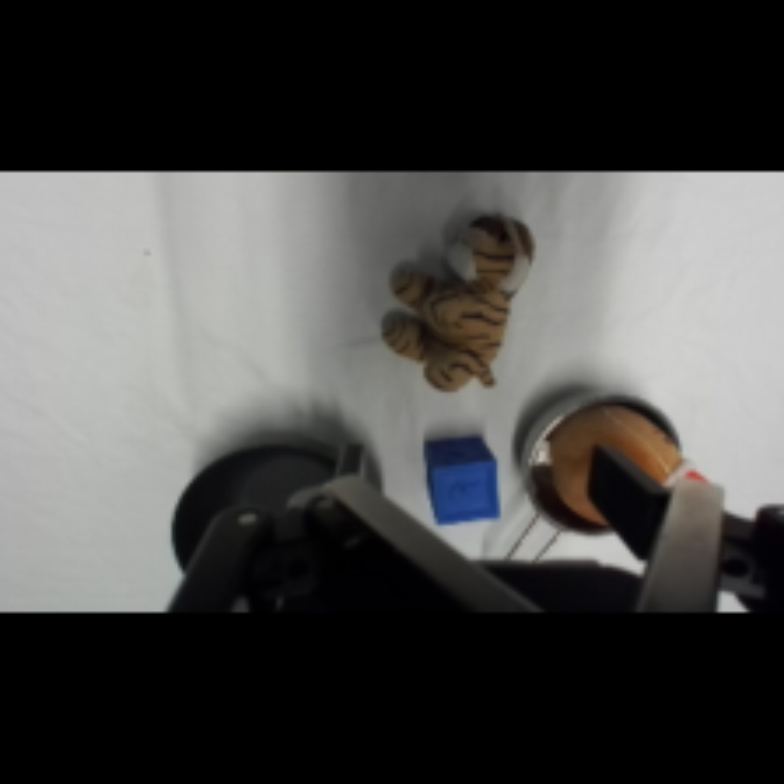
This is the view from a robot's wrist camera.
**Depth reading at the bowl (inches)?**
15.9 inches

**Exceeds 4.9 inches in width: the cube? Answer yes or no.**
No

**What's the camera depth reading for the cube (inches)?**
14.1 inches

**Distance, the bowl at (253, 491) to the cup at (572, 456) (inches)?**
11.4 inches

